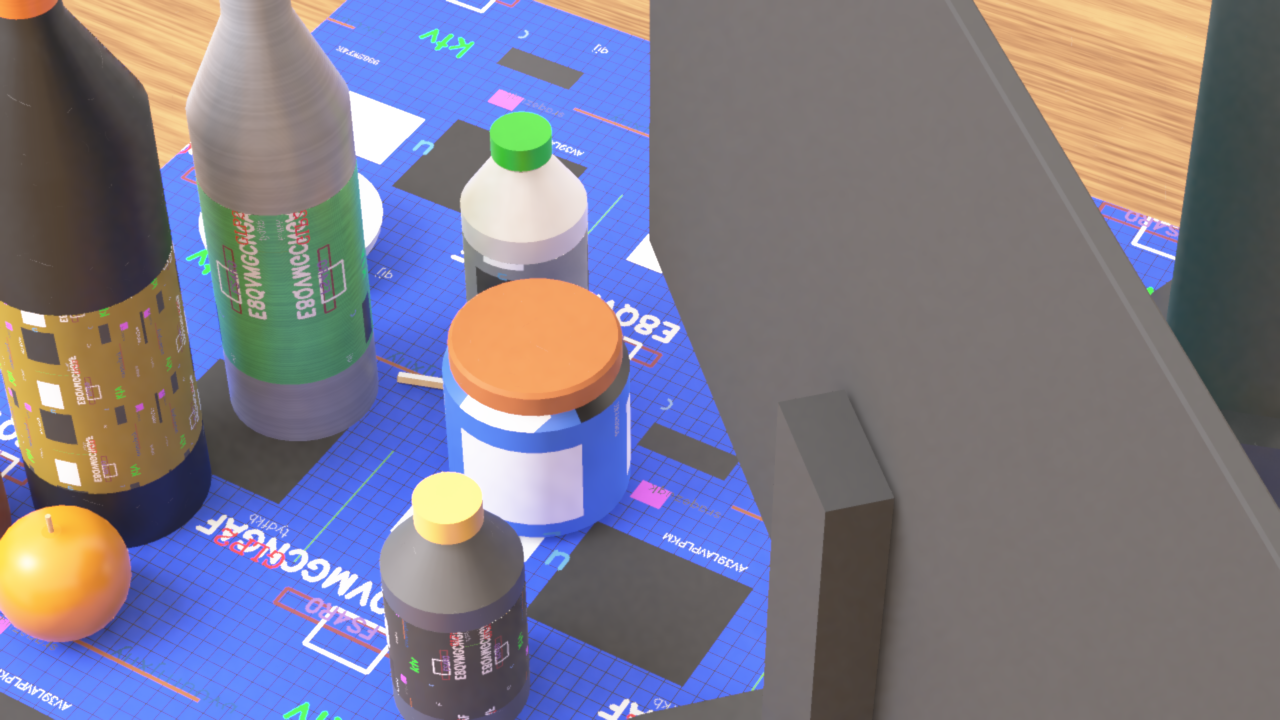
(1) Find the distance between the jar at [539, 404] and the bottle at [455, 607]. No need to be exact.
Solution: 0.12 meters.
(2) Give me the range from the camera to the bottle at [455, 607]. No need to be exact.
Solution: 1.11 meters.
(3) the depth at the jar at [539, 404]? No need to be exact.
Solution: 1.19 meters.
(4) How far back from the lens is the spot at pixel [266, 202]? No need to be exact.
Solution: 1.19 meters.
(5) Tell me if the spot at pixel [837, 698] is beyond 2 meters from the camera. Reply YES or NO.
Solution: NO.
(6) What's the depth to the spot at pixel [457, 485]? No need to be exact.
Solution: 1.11 meters.
